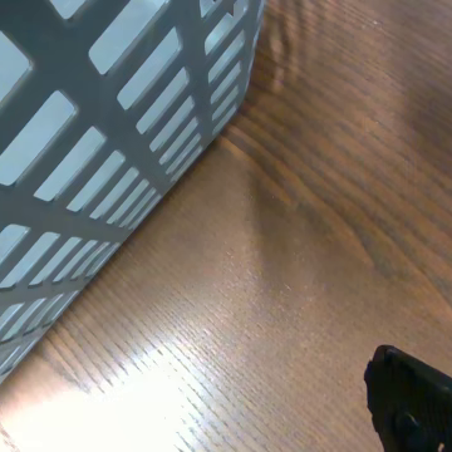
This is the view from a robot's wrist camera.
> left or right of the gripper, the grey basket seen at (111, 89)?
left
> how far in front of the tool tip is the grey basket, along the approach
3.9 cm
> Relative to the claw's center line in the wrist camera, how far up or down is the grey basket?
up: 5.8 cm
